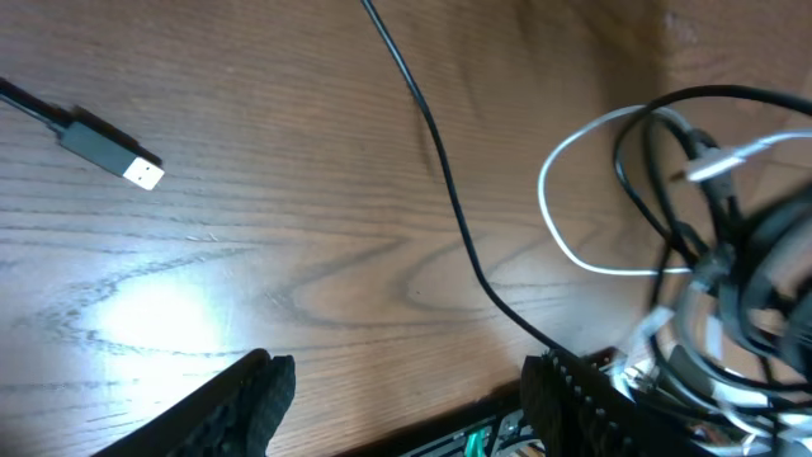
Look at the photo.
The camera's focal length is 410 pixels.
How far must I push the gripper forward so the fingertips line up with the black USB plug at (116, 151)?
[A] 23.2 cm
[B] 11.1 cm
[B]
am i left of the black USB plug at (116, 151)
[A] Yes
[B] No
[B]
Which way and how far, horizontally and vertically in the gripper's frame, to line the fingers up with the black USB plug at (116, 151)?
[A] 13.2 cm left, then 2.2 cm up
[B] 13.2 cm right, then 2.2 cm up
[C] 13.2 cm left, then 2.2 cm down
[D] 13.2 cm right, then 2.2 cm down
[A]
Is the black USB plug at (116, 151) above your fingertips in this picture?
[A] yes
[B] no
[A]
